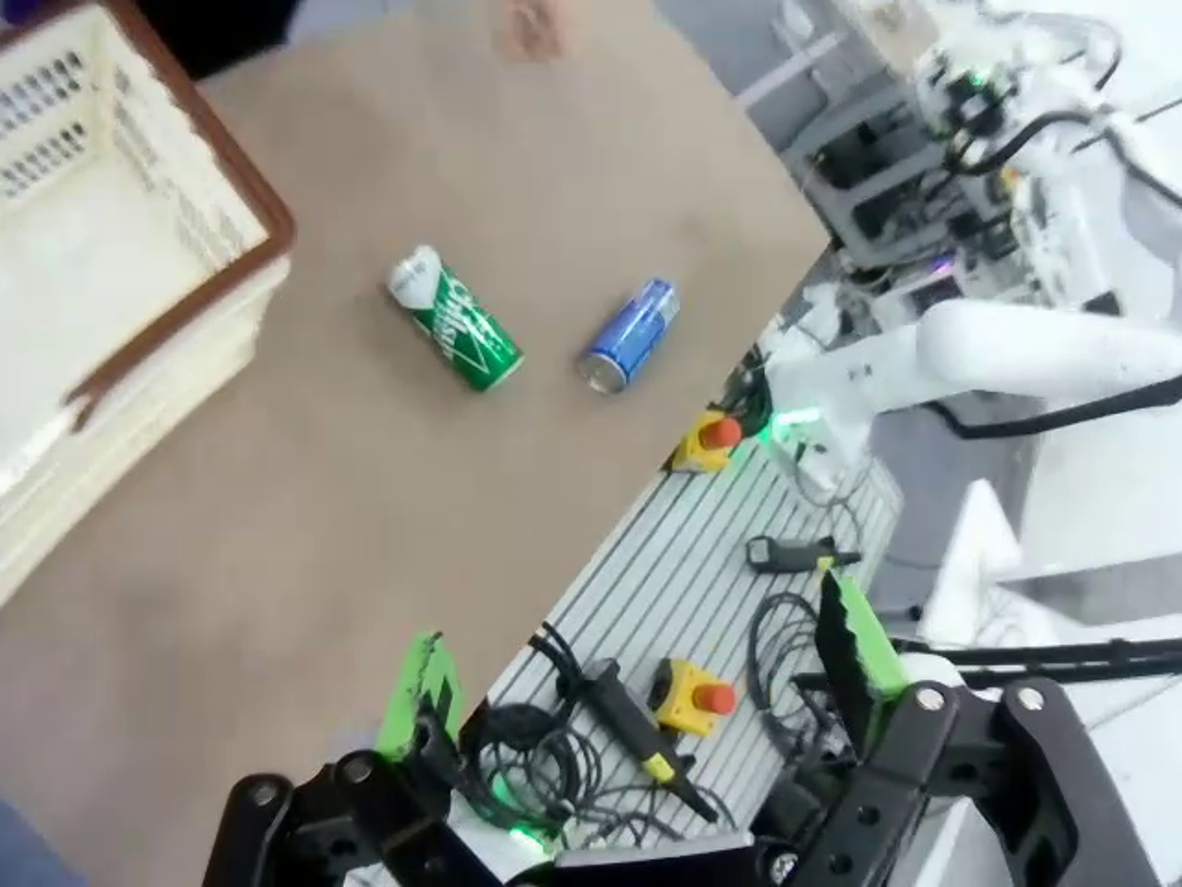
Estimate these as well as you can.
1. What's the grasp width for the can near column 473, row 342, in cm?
Somewhere near 4.8 cm.
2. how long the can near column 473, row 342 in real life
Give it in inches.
close to 5.1 in
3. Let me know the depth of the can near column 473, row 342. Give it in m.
0.548 m, roughly.
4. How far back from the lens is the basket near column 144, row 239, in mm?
It's about 437 mm away.
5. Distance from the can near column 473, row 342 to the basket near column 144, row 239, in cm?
Looks like 29.5 cm.
